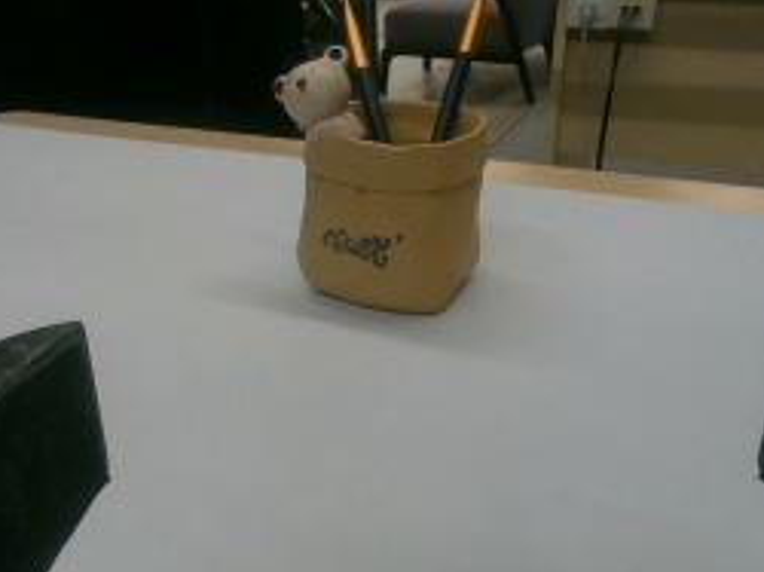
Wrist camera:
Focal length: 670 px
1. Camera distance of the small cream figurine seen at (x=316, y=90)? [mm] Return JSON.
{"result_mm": 260}
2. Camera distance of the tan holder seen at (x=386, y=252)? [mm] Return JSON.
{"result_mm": 281}
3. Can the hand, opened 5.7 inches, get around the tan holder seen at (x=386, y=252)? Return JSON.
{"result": true}
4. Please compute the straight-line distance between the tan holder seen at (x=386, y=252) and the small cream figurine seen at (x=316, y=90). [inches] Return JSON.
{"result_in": 2.7}
